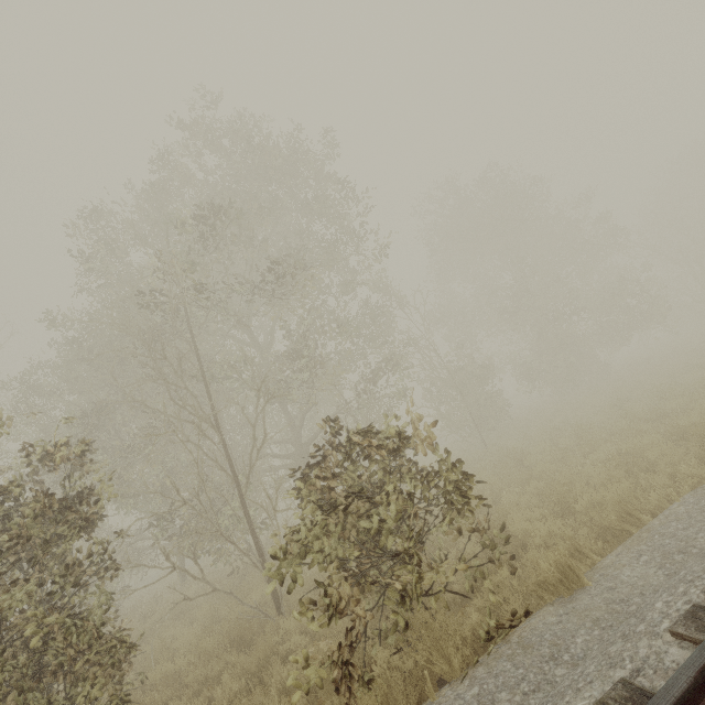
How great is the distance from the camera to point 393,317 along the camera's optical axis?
1958cm

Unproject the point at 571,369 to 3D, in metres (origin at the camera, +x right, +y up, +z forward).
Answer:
(14.02, -1.09, 22.59)

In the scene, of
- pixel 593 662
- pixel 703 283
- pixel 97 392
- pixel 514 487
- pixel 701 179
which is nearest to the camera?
pixel 593 662

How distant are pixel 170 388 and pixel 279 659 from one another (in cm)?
651

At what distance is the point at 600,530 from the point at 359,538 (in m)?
3.93

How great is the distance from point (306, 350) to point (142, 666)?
901 centimetres

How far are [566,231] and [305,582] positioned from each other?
29.8 metres

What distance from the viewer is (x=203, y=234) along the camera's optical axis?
10359 mm

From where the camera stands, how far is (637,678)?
8.41 ft

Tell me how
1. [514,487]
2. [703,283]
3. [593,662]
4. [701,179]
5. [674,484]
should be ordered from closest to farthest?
[593,662]
[674,484]
[514,487]
[703,283]
[701,179]

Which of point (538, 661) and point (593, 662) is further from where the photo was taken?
point (538, 661)

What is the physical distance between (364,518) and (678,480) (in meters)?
5.45

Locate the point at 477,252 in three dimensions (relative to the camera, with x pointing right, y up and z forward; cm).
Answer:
(935, 745, 2636)

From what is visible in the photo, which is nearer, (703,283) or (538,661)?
(538,661)

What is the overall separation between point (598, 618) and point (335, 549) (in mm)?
2935

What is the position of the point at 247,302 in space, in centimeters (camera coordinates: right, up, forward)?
(-343, 163, 1148)

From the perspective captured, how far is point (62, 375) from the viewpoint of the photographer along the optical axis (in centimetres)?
1421

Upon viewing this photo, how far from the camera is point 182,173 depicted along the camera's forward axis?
1350cm

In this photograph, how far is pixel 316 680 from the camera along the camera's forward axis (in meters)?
4.17

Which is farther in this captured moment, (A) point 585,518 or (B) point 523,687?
(A) point 585,518

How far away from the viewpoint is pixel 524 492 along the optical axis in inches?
359

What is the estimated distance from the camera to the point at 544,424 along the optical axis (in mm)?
17438

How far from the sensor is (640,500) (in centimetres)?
589
